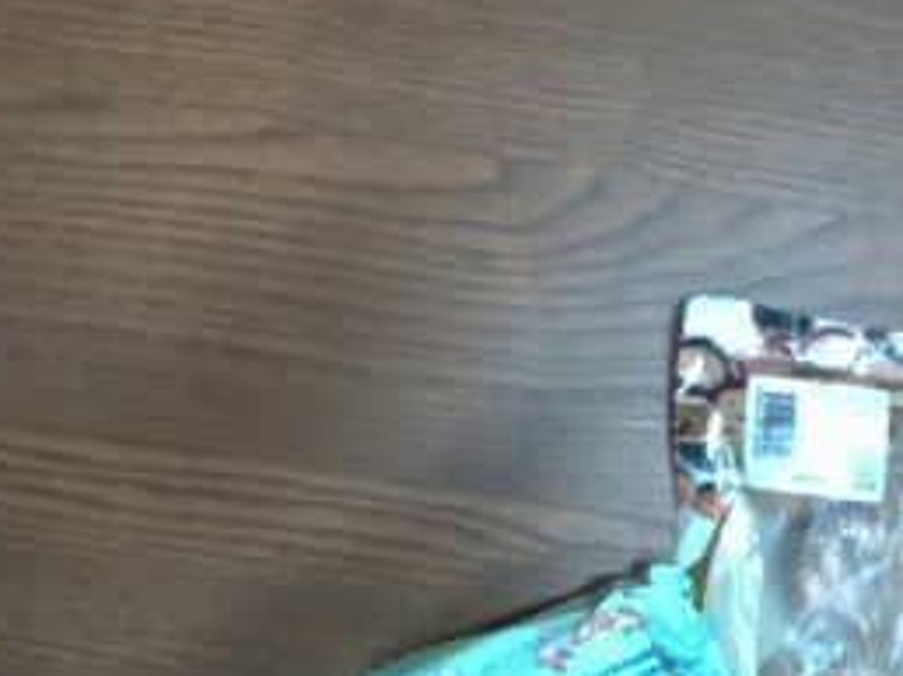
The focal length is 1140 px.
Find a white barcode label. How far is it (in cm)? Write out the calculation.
Position in the image: (813, 422)
Opposite edges: (747, 432), (886, 446)
Size in pixels = √((886 − 747)² + (446 − 432)²) = 140 px
Physical size ≈ 5.0 cm
Distance = focal length × physical size / size in pixels = 1140 × 5.0 / 140 = 40.7 cm
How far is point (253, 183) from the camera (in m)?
0.416
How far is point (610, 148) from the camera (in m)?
0.427
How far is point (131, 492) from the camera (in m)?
0.402
